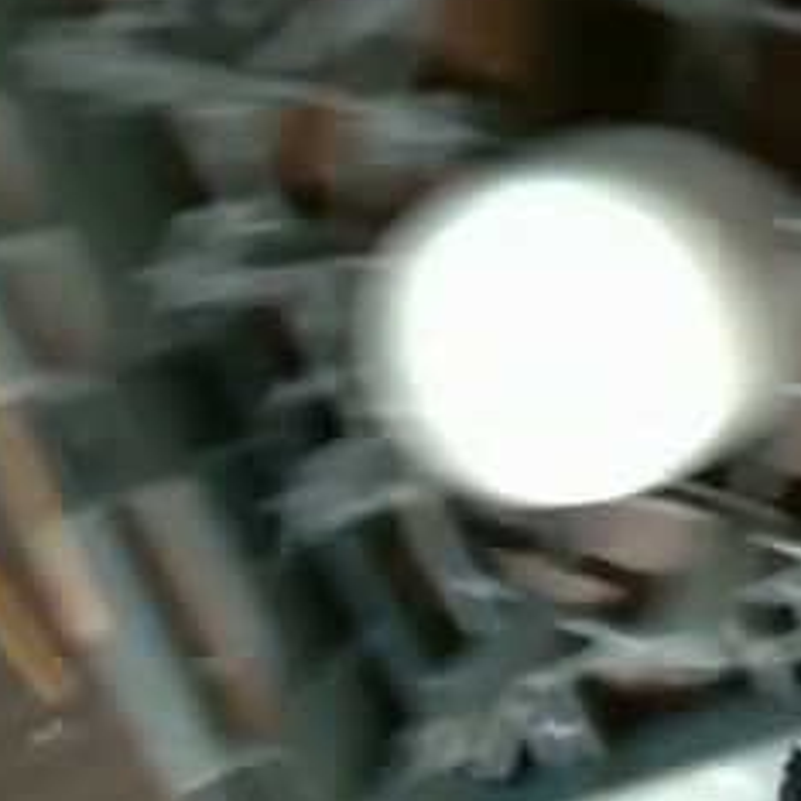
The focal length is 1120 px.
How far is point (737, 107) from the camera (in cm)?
25.4
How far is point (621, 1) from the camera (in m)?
0.26
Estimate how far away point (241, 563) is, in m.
0.28
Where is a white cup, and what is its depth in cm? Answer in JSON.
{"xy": [573, 333], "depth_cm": 18.4}
